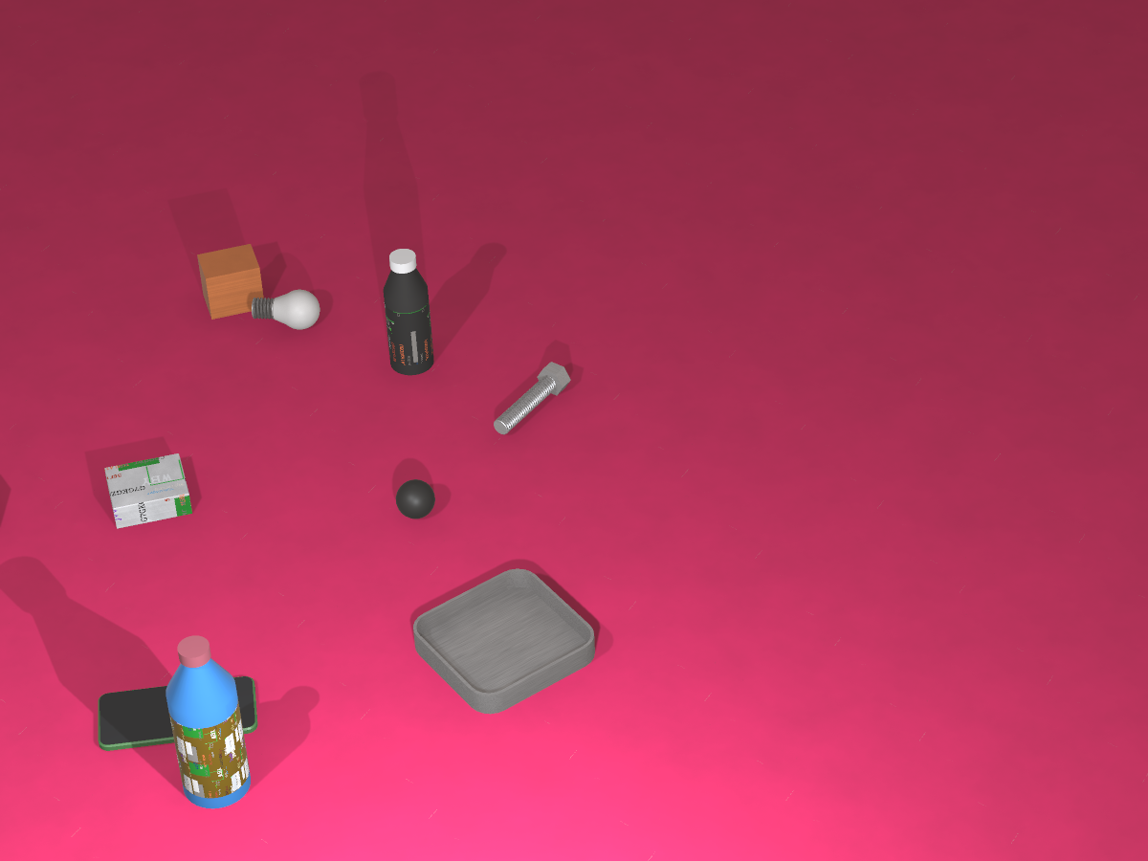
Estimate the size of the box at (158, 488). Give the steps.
Real span ~ 8.3 cm
Edge pixels: (110, 498), (186, 483)
Apparent span = sqrt((186 - 110)**2 + (498 - 483)**2) = 77 px
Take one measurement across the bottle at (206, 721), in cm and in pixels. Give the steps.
Real span ~ 6.5 cm
Edge pixels: (172, 727), (240, 716)
Apparent span = sqrt((240 - 172)**2 + (727 - 716)**2) = 69 px
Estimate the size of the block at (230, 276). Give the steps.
Real span ~ 7.8 cm
Edge pixels: (224, 249), (238, 313)
Apparent span = sqrt((238 - 224)**2 + (313 - 249)**2) = 66 px
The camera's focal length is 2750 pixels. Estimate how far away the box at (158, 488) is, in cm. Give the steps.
Depth = focal length * real span / apparent span = 2750 * 8.3 / 77 = 296.4 cm
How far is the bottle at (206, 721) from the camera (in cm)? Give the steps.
Depth = focal length * real span / apparent span = 2750 * 6.5 / 69 = 259.1 cm
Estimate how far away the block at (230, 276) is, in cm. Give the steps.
Depth = focal length * real span / apparent span = 2750 * 7.8 / 66 = 325.0 cm
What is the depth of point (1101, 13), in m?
3.730
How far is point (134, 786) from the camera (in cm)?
270.0
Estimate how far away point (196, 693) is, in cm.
258.6
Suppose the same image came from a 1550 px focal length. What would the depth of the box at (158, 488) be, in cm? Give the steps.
Depth = focal length * real span / apparent span = 1550 * 8.3 / 77 = 167.1 cm
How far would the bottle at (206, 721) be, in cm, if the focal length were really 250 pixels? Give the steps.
Depth = focal length * real span / apparent span = 250 * 6.5 / 69 = 23.6 cm
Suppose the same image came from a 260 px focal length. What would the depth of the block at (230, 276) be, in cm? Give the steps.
Depth = focal length * real span / apparent span = 260 * 7.8 / 66 = 30.7 cm
